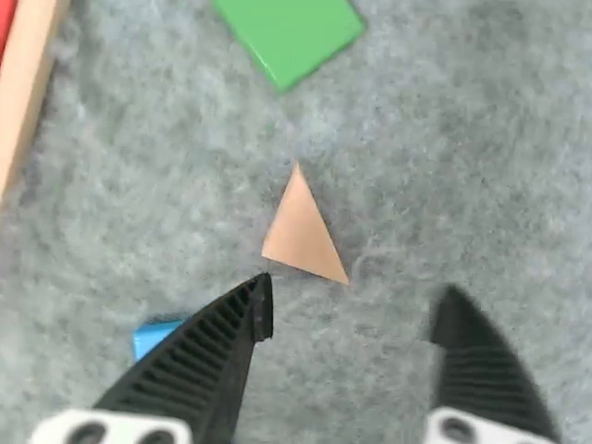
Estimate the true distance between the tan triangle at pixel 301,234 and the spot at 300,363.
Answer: About 2.1 in.
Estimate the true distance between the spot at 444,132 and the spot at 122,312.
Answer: About 5.4 in.
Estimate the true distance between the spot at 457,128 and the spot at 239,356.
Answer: About 4.6 in.
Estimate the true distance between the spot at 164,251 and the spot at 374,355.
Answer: About 3.6 in.
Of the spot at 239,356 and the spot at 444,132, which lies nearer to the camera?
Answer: The spot at 239,356.
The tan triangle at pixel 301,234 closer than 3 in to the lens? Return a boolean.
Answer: False
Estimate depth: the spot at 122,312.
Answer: About 5.9 in.
